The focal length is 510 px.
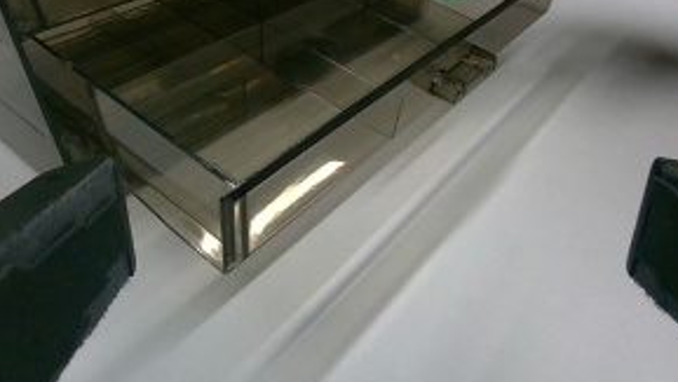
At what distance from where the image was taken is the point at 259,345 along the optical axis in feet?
0.499

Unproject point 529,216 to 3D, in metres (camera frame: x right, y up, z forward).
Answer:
(0.075, -0.010, 0.199)

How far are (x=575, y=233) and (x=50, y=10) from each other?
0.192 m

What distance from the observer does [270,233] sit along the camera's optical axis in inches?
5.76

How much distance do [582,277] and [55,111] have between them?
18.5cm

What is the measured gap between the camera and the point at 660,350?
15.7 cm

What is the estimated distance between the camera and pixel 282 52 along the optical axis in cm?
23.1

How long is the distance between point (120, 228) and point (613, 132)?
9.29 inches

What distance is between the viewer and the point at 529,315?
0.165 metres

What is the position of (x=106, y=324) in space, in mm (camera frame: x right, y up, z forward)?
(-71, -41, 155)

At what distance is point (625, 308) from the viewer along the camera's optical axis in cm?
16.8

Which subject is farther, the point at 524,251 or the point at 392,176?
the point at 392,176

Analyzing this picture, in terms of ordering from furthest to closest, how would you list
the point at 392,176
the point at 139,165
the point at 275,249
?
1. the point at 392,176
2. the point at 275,249
3. the point at 139,165

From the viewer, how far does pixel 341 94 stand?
0.255 metres

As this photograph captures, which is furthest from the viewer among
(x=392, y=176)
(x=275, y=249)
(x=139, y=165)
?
(x=392, y=176)

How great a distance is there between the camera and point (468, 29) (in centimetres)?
19.1

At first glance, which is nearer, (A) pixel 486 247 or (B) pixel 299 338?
(B) pixel 299 338

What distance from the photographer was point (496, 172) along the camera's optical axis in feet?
0.716

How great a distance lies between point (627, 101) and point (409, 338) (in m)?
0.196

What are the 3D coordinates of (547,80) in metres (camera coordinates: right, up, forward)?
(0.115, 0.061, 0.279)

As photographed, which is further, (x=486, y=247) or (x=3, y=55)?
(x=486, y=247)
